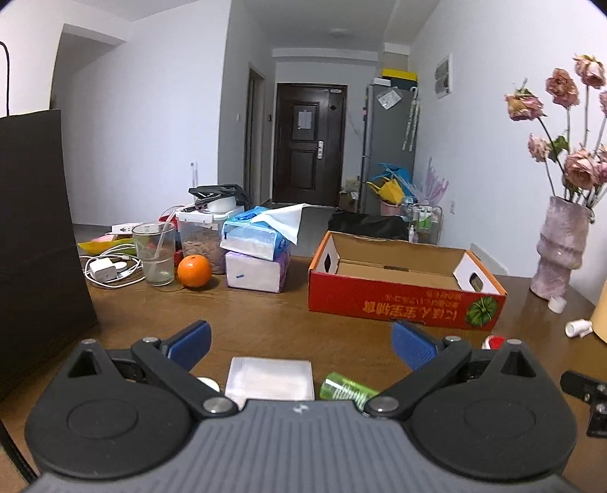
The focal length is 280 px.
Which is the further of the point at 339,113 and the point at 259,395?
the point at 339,113

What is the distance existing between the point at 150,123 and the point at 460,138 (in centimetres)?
286.3

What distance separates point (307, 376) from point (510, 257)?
122.5 centimetres

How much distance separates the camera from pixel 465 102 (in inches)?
57.76

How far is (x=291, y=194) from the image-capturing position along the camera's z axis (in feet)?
15.842

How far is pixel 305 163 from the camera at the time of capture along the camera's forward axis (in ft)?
15.144

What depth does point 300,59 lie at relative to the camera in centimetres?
390.0

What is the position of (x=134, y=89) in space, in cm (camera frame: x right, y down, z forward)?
(-184.7, -179.8, 232.4)

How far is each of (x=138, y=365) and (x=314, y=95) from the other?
16.084 feet

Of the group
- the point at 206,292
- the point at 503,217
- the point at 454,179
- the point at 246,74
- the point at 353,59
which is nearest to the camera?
the point at 206,292

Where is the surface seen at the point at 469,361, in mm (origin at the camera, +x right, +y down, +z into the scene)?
(57, 37, 80)

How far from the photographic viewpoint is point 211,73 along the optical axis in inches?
88.81

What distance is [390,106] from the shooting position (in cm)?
261.8

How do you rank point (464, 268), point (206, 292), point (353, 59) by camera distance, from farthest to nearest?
point (353, 59)
point (464, 268)
point (206, 292)

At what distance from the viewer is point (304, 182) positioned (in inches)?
186.03

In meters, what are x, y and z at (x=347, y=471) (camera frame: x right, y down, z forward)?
(0.008, 0.040, 0.040)

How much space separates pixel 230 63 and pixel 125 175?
5.488 feet

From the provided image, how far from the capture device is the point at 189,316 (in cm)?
40.7

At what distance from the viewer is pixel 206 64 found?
2.219 metres

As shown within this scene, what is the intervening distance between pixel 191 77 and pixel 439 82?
2.310 meters

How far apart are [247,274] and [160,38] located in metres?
3.203

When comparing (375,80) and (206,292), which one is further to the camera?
(375,80)
